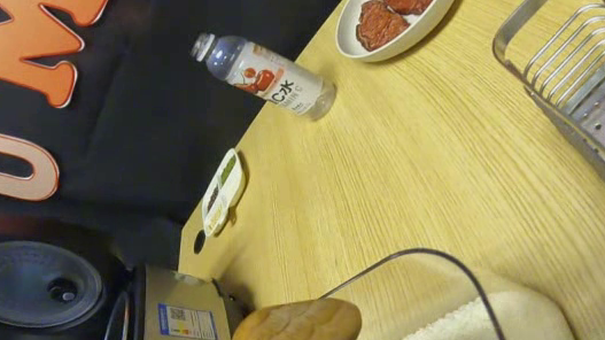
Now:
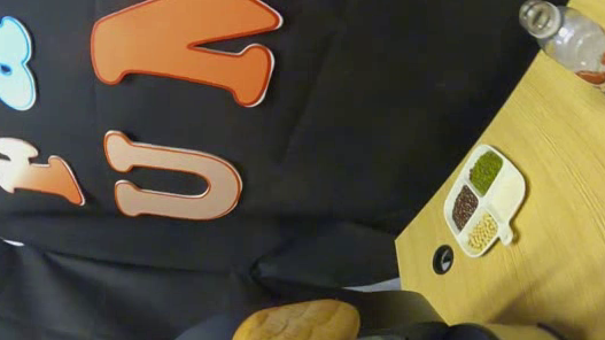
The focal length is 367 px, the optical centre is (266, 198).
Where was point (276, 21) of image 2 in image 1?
[79, 45]
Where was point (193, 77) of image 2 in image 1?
[21, 82]
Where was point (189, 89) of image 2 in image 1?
[18, 91]
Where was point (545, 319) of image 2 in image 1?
[235, 282]
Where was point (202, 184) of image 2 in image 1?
[29, 168]
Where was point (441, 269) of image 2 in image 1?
[197, 249]
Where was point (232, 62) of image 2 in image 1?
[48, 73]
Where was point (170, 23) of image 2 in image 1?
[10, 41]
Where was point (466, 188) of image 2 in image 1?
[216, 184]
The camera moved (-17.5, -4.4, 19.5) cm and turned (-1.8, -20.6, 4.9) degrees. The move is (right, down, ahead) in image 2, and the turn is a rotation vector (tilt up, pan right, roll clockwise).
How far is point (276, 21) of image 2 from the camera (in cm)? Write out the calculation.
In image 1: (79, 45)
Lens distortion: too large to triangulate
Depth by eye: about 46.9 cm
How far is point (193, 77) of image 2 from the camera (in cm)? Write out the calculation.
In image 1: (21, 82)
Lens distortion: too large to triangulate
Depth by eye: about 55.8 cm
